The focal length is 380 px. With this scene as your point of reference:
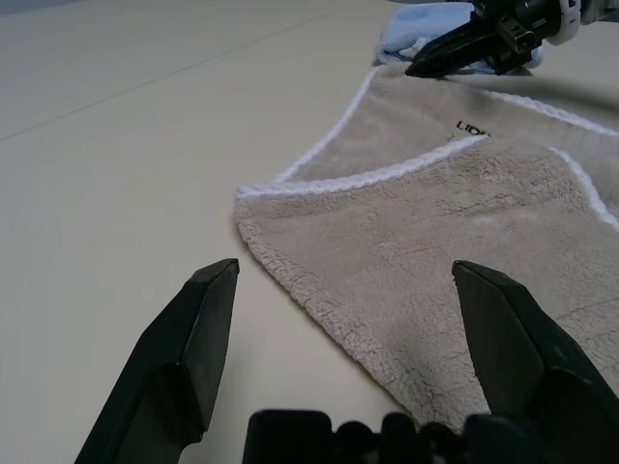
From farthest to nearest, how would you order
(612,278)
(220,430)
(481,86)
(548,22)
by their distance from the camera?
(481,86) > (548,22) > (612,278) > (220,430)

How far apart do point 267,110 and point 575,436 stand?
0.377 meters

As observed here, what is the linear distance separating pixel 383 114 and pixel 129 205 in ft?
0.791

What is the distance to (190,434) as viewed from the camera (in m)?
0.086

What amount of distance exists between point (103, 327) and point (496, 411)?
19.1 centimetres

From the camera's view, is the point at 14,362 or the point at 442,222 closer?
the point at 14,362

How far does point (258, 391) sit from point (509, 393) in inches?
4.59

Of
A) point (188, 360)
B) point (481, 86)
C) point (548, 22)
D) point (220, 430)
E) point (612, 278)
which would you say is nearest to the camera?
point (188, 360)

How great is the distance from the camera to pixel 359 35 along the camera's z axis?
595 mm

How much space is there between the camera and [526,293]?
0.094m

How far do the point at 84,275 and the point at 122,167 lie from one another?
0.123 metres

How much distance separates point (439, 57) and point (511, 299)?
1.174ft

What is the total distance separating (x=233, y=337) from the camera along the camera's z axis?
194 mm

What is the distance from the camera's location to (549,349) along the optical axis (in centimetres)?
7.6

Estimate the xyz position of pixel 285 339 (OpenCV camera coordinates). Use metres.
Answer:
(-0.012, 0.053, 0.192)

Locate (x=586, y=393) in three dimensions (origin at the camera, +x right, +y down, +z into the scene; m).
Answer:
(0.050, 0.029, 0.068)

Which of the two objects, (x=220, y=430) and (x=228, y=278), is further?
(x=220, y=430)

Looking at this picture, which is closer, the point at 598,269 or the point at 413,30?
the point at 598,269

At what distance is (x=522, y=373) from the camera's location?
0.080m

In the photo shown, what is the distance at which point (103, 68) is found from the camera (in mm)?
506

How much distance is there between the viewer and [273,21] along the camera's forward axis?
665 millimetres

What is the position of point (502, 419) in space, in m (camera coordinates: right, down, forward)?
(0.031, 0.030, 0.061)

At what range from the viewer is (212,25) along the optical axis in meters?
0.652
